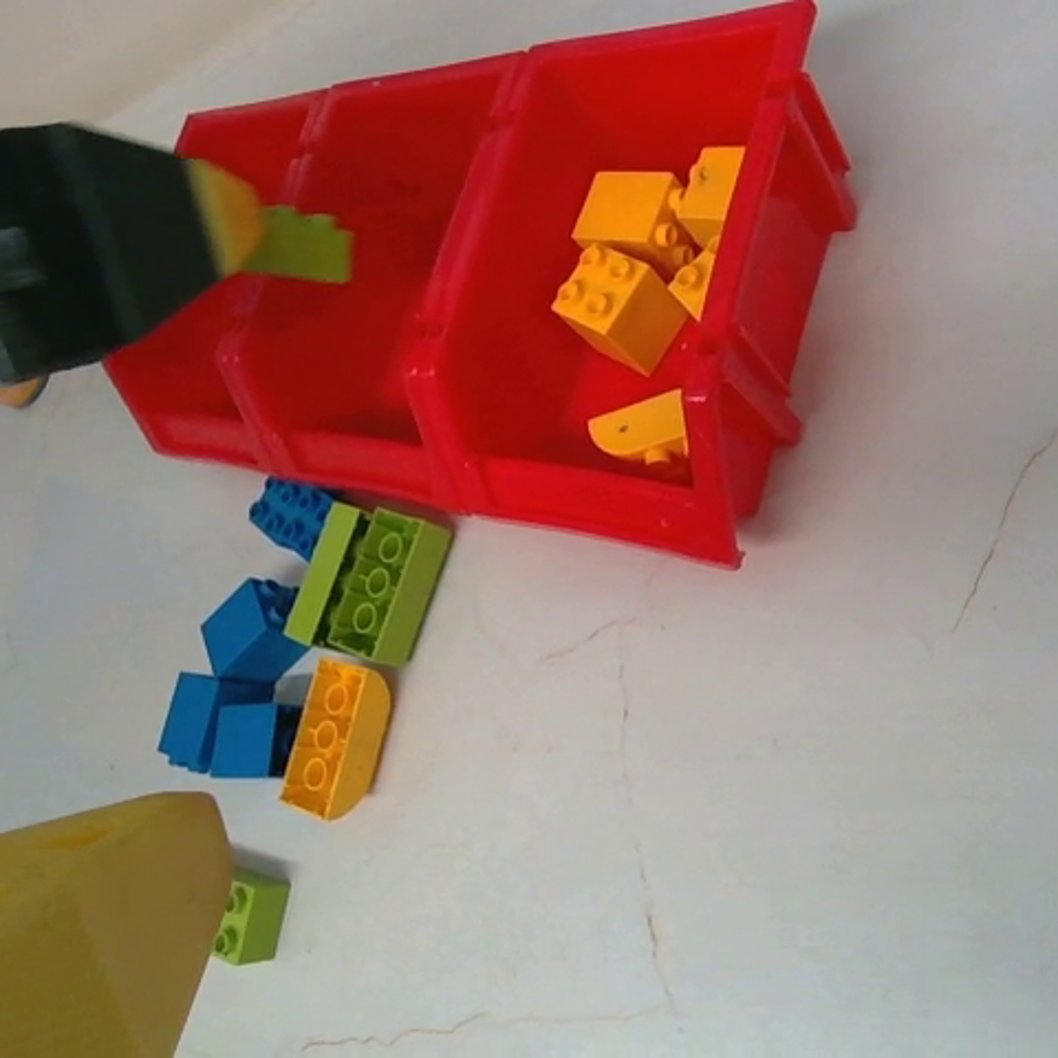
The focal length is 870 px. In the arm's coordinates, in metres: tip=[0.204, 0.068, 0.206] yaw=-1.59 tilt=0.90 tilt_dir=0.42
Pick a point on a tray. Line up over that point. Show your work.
Tray: pixel (605, 519)
Where the gripper would land: (962, 827)
Offset right in the image: about -0.107 m
Offset up in the image: about 0.104 m
Image right, in the arm's axes = (cos(yaw), sin(yaw)) = (cos(-1.59), sin(-1.59)) = (-0.019, -1.000)
Image up, in the arm's axes = (-sin(yaw), cos(yaw)) = (1.000, -0.019)
Move = offset right * image right + offset up * image up = -0.107 * (-0.019, -1.000) + 0.104 * (1.000, -0.019) = (0.106, 0.105) m
Target = tip + move = (0.204, 0.068) + (0.106, 0.105) = (0.310, 0.173) m
Distance to move = sqrt(0.106^2 + 0.105^2) = 0.149 m
Already lined up (within 0.02 m)? 0.149 >= 0.02, so no
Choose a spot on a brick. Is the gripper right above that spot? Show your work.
Brick: pixel (303, 245)
Where the gripper would land: (962, 827)
Offset right in the image: about -0.189 m
Offset up in the image: about 0.197 m
Image right, in the arm's axes = (cos(yaw), sin(yaw)) = (cos(-1.59), sin(-1.59)) = (-0.019, -1.000)
Image up, in the arm's axes = (-sin(yaw), cos(yaw)) = (1.000, -0.019)
Move = offset right * image right + offset up * image up = -0.189 * (-0.019, -1.000) + 0.197 * (1.000, -0.019) = (0.201, 0.185) m
Target = tip + move = (0.204, 0.068) + (0.201, 0.185) = (0.405, 0.253) m
Distance to move = sqrt(0.201^2 + 0.185^2) = 0.273 m
Lined up (within 0.02 m)? 0.273 >= 0.02, so no
